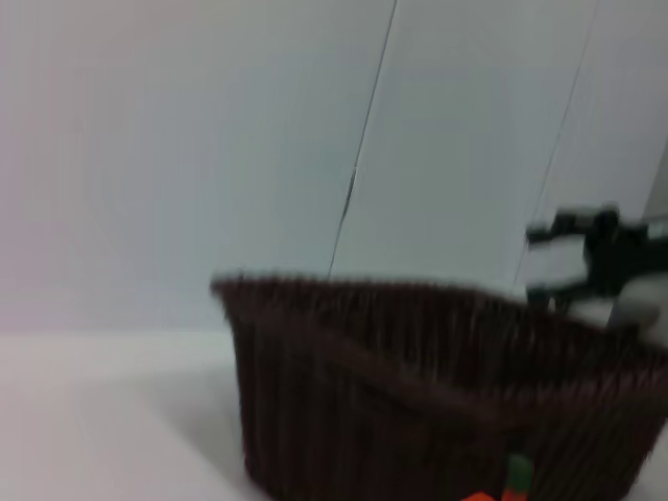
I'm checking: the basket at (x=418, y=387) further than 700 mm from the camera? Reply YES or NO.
NO.
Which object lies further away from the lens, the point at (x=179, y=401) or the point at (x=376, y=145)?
The point at (x=376, y=145).
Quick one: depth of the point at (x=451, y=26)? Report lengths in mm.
792 mm.
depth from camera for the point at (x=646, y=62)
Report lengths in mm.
1047 mm.
